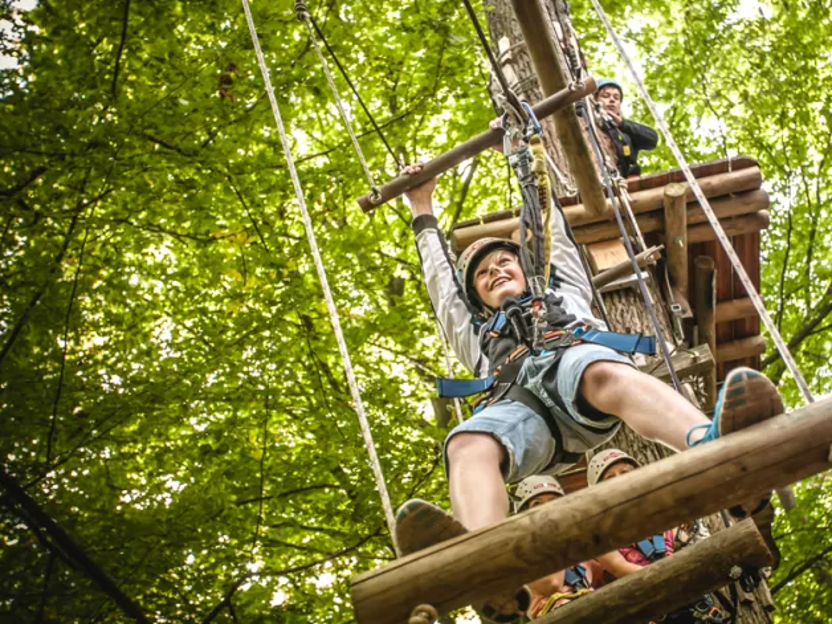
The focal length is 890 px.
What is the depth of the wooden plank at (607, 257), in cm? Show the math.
Edge pixels: (591, 259), (624, 247)
True size ≈ 20.0 cm
Size in pixels = √((624 - 591)² + (259 - 247)²) = 35 px
Distance = focal length · true size / size in pixels = 890 · 20.0 / 35 = 508.6 cm
